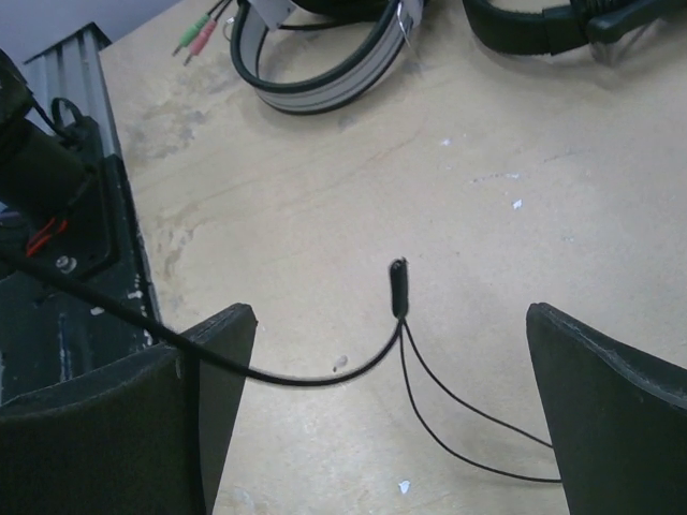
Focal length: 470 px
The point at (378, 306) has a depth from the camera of 26.8 cm.
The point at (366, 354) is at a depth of 25.6 cm.
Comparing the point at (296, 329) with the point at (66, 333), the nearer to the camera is the point at (296, 329).
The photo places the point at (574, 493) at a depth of 10.6 cm.
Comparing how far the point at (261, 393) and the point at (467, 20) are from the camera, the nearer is the point at (261, 393).
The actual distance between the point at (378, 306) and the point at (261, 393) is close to 8.3 cm.
